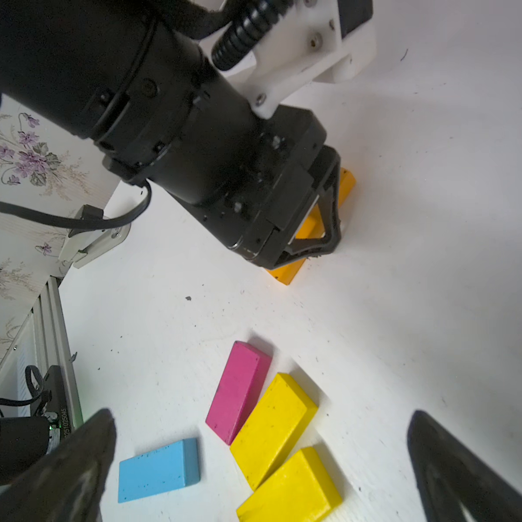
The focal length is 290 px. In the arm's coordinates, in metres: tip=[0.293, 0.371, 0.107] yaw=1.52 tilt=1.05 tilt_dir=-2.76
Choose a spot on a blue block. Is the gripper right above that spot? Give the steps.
Blue block: pixel (163, 470)
Going straight down, the gripper lands at: (360, 419)
Gap right in the picture ≈ -0.154 m
Gap up in the picture ≈ -0.037 m
Picture right, in the arm's axes = (cos(yaw), sin(yaw)) = (cos(1.52), sin(1.52)) = (0.051, 0.999)
Picture up, in the arm's axes = (-sin(yaw), cos(yaw)) = (-0.999, 0.051)
Move = gap right × picture right + gap up × picture up = -0.154 × (0.051, 0.999) + (-0.037) × (-0.999, 0.051) = (0.029, -0.156) m
New position = tip + move = (0.293, 0.371) + (0.029, -0.156) = (0.322, 0.215) m
Distance to move = √(0.029² + (-0.156)²) = 0.159 m
Lined up (within 0.02 m)? 0.159 ≥ 0.02, so no
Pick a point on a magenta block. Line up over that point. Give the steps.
Magenta block: pixel (248, 365)
Going straight down, the gripper lands at: (360, 419)
Gap right in the picture ≈ -0.072 m
Gap up in the picture ≈ 0.030 m
Picture right, in the arm's axes = (cos(yaw), sin(yaw)) = (cos(1.52), sin(1.52)) = (0.051, 0.999)
Picture up, in the arm's axes = (-sin(yaw), cos(yaw)) = (-0.999, 0.051)
Move = gap right × picture right + gap up × picture up = -0.072 × (0.051, 0.999) + 0.030 × (-0.999, 0.051) = (-0.034, -0.070) m
New position = tip + move = (0.293, 0.371) + (-0.034, -0.070) = (0.259, 0.301) m
Distance to move = √((-0.034)² + (-0.070)²) = 0.078 m
Lined up before moving (within 0.02 m)? 0.078 ≥ 0.02, so no
